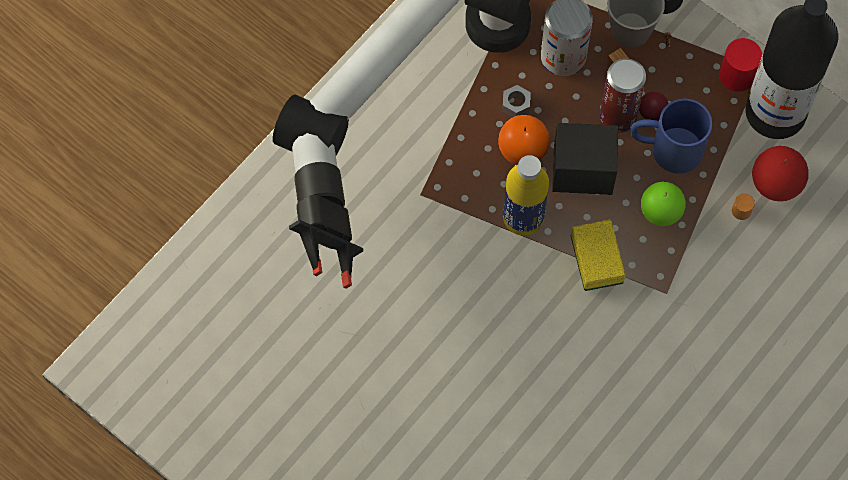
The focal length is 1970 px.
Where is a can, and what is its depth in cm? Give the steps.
Position in the image: (566, 36)
Edge pixels: (543, 35), (588, 40)
Apparent size = sqrt((588 - 543)^2 + (40 - 35)^2) = 45 px
Real size ≈ 6.3 cm
Depth = focal length * real size / apparent size = 1970 * 6.3 / 45 = 275.8 cm
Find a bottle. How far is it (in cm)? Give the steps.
Position in the image: (791, 69)
Edge pixels: (762, 55), (822, 79)
Apparent size = sqrt((822 - 762)^2 + (79 - 55)^2) = 65 px
Real size ≈ 8.5 cm
Depth = focal length * real size / apparent size = 1970 * 8.5 / 65 = 257.6 cm
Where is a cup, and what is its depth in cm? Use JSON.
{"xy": [634, 20], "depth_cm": 287.0}
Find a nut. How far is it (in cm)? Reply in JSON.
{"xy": [519, 94], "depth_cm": 281.8}
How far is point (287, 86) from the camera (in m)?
3.707
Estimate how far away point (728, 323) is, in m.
2.701
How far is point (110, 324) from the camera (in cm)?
270.1
